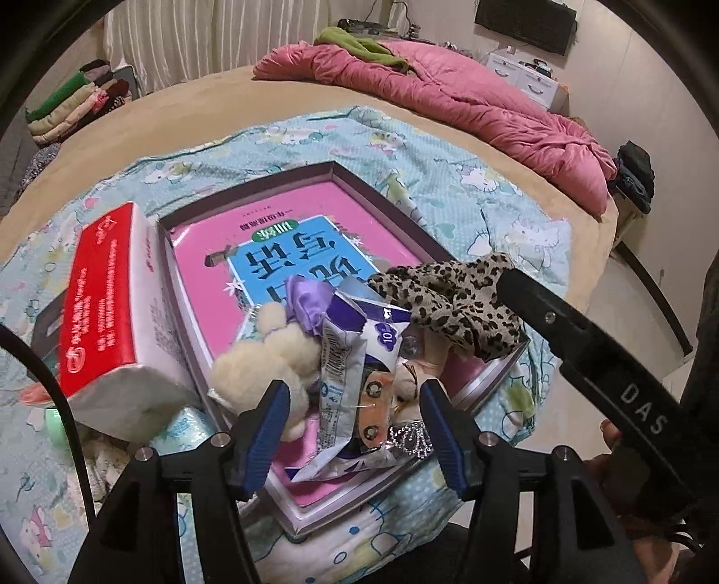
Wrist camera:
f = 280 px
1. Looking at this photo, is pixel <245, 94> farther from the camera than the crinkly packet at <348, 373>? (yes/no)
Yes.
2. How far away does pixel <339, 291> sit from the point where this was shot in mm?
144
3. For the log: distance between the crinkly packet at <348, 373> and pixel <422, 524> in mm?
129
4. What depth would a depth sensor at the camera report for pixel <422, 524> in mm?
148
